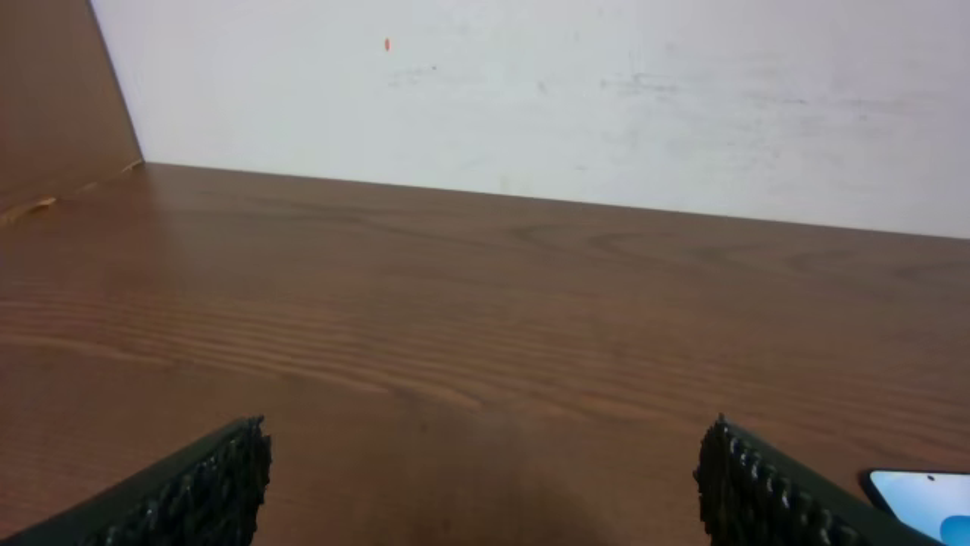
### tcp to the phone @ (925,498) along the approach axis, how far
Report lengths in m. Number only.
0.116

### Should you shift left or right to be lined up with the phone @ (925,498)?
right

